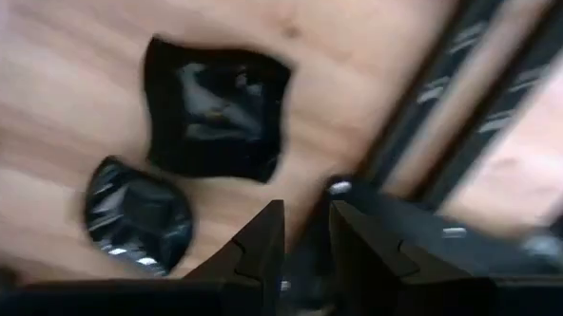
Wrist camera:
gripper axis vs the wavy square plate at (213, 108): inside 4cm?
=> Nope
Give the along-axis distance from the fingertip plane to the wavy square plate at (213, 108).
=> 106mm
